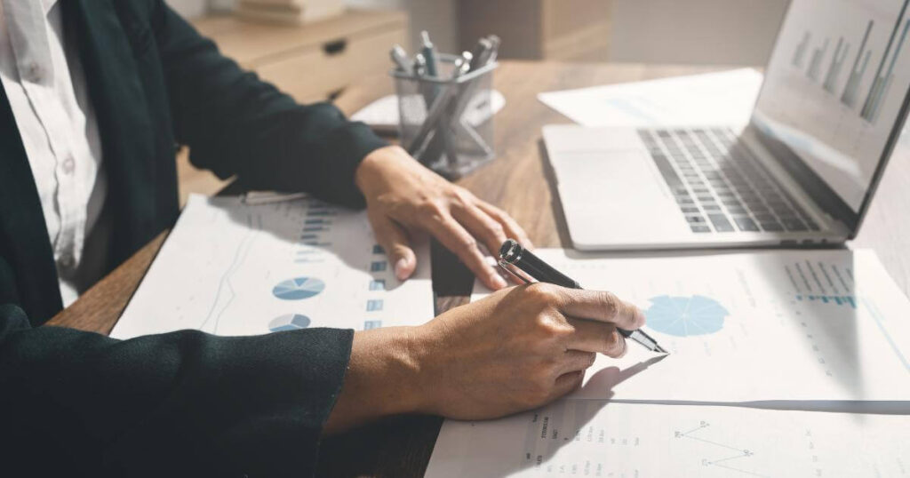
Which is nearest the camera out of the printed document seen at x=275, y=271 and the black pen seen at x=559, y=280?
Answer:
Checking the printed document seen at x=275, y=271 against the black pen seen at x=559, y=280, the one with less depth is the black pen.
